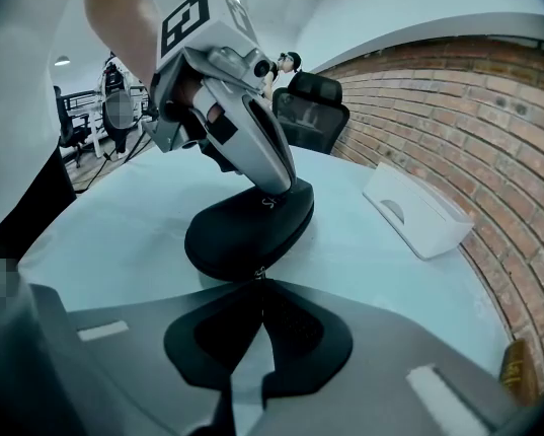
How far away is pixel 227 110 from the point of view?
3.24 inches

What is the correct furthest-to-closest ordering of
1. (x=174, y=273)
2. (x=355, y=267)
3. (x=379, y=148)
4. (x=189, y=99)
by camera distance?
(x=379, y=148) → (x=355, y=267) → (x=174, y=273) → (x=189, y=99)

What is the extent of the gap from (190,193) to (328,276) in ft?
0.634

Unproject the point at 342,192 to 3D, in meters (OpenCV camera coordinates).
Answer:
(0.150, -0.053, 0.306)

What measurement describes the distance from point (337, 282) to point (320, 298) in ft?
0.231

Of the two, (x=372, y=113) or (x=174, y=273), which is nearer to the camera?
(x=174, y=273)

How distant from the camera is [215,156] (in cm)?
15.2

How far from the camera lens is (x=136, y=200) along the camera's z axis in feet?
0.502

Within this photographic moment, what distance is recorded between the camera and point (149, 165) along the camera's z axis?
219 mm

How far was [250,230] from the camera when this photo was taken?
9.9 cm

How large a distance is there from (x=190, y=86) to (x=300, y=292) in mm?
158

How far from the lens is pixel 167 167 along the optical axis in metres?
0.226

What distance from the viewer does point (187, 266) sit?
117 mm

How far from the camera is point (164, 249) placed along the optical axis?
12.1 centimetres

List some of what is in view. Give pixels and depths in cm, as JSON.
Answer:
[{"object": "case", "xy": [245, 232], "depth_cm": 9.7}, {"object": "office chair", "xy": [311, 114], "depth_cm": 81.6}]

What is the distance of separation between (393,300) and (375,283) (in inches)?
1.12

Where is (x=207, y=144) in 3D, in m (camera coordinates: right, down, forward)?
(-0.068, -0.076, 0.142)
